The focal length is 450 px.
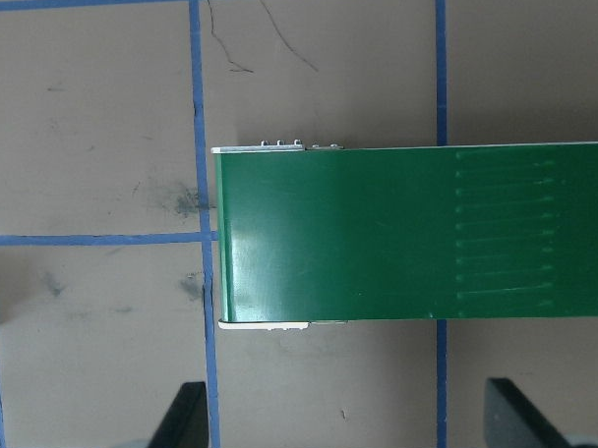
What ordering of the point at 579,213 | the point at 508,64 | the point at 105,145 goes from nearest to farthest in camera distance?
the point at 579,213
the point at 508,64
the point at 105,145

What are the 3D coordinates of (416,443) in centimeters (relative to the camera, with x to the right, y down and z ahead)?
(12.5, 23.4, 48.1)

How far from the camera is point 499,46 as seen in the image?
0.441 m

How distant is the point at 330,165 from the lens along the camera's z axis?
39.3 cm

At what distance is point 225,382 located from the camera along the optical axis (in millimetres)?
487

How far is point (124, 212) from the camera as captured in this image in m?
0.478

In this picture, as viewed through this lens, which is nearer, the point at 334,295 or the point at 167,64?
the point at 334,295

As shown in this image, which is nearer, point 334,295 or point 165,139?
point 334,295

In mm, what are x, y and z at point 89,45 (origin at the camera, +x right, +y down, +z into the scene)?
(-212, -181, 465)

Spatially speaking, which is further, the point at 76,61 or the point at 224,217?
the point at 76,61

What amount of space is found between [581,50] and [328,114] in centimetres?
25.4

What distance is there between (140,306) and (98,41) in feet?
0.901

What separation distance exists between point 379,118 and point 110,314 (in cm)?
34.8

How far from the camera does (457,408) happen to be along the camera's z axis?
1.557 feet

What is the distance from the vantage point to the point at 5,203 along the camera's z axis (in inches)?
19.07

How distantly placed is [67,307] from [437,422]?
0.412m

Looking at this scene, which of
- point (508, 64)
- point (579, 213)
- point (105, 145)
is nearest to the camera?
point (579, 213)

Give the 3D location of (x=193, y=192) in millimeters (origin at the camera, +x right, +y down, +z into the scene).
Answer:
(-109, -33, 471)

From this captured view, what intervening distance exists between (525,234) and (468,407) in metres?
0.202

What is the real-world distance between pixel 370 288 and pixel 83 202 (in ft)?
1.015

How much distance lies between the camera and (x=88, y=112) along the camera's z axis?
47.1 cm

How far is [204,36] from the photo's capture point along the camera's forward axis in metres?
0.457

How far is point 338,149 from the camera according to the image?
39.6cm
